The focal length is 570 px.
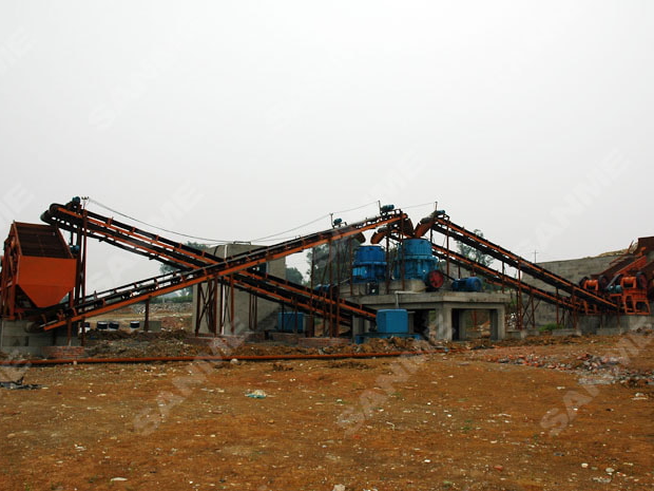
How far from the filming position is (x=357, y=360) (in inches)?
728

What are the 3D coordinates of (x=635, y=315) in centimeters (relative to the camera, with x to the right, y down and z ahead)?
(1763, 398, 3230)

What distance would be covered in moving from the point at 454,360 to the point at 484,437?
10308 mm

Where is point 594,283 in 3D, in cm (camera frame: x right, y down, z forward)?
(1594, 227, 3375)

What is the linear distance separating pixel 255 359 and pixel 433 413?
9.10 m

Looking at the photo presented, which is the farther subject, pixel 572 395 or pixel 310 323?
pixel 310 323

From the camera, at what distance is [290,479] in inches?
253

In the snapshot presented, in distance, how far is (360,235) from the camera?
113 feet

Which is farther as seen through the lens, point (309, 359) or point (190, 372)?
point (309, 359)

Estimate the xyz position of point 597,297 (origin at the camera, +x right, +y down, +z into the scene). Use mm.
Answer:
(15858, 3033, 33185)

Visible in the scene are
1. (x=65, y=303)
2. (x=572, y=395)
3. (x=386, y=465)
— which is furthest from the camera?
(x=65, y=303)

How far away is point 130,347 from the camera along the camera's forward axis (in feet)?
69.8

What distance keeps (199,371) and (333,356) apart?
5066mm

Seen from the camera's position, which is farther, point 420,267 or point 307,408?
point 420,267

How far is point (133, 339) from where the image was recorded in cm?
2516

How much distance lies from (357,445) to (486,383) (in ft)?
22.4

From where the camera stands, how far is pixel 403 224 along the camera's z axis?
31.4 m

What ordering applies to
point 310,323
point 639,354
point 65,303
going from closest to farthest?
point 639,354
point 65,303
point 310,323

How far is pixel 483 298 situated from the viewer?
2987cm

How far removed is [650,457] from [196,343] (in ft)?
62.3

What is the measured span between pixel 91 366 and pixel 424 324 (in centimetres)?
1802

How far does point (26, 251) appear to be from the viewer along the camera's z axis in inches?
828

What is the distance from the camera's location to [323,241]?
92.4ft
